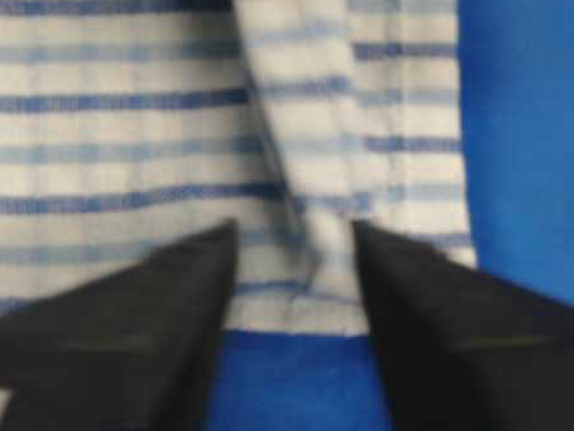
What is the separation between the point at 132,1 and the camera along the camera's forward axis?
0.745 feet

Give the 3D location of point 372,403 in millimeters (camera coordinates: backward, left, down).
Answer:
(-218, -23, 50)

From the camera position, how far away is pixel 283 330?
0.218 meters

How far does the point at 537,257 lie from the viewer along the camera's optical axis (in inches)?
9.07

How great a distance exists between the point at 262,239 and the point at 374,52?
63mm

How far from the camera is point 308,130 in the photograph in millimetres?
210

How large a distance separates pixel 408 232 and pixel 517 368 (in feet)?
0.468

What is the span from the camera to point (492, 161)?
0.767ft

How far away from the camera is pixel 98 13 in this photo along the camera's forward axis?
0.226 meters

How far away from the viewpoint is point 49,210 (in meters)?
0.215

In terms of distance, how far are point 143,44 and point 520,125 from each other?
110 mm

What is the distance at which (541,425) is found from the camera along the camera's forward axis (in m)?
0.072

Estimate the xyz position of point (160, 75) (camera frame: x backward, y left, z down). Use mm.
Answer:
(-224, 35, -38)

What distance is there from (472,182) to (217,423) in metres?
0.096

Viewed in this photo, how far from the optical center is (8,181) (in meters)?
0.215

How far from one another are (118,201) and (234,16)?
0.061m

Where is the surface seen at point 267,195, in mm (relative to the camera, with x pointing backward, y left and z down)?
(-221, 5, -5)

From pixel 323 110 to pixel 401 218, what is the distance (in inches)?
1.45
